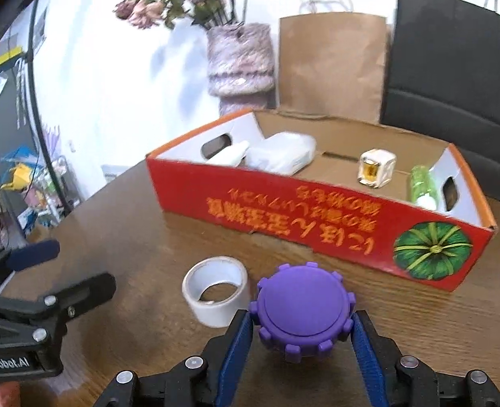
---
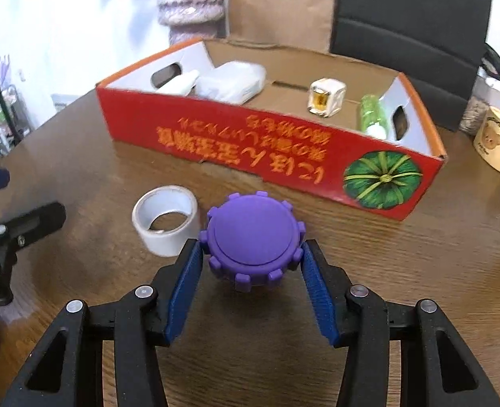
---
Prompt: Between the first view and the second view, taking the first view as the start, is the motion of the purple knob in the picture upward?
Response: yes

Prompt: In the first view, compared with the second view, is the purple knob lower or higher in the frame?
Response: lower

